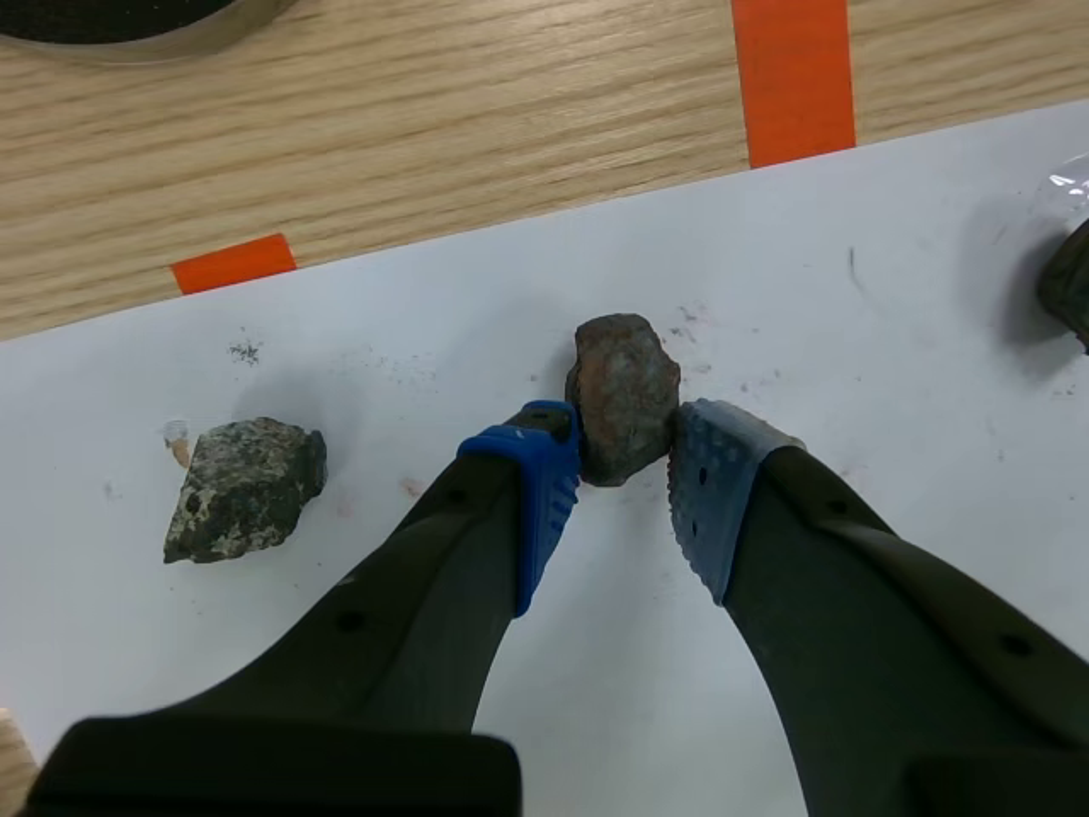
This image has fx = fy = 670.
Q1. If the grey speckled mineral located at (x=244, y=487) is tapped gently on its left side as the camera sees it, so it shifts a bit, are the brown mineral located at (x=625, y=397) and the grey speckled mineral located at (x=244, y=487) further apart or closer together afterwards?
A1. closer together

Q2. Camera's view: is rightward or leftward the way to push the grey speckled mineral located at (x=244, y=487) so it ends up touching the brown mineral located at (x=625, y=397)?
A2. rightward

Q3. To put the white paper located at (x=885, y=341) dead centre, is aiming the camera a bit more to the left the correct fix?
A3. no

